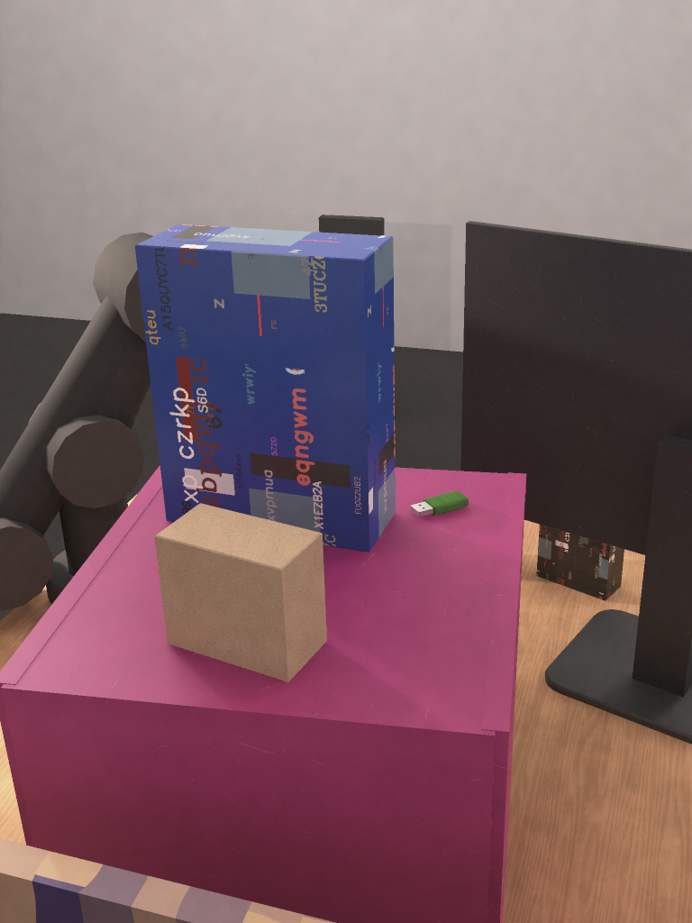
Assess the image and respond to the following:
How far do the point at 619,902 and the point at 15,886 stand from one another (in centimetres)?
52.5

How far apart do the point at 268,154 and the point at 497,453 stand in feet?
11.507

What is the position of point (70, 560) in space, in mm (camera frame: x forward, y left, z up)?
(1269, 329, -118)

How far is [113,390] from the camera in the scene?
1185mm

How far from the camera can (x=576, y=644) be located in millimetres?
1167

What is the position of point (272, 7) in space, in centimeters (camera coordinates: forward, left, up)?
(412.4, 28.5, 176.1)

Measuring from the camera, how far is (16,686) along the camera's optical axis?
601 mm

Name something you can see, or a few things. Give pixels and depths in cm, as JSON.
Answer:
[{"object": "USB stick", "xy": [441, 504], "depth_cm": 76.8}]

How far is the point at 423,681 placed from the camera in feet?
1.949

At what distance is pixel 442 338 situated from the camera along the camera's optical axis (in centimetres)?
447.5

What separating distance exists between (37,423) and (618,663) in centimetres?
69.0

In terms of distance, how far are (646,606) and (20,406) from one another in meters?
3.390

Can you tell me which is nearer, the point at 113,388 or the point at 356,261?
the point at 356,261

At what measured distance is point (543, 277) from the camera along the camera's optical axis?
103.1 cm

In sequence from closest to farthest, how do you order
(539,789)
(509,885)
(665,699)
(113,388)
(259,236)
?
(259,236)
(509,885)
(539,789)
(665,699)
(113,388)

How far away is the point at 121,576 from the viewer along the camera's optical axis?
70.5 cm

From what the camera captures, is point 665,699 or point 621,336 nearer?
point 621,336

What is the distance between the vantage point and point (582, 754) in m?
1.023
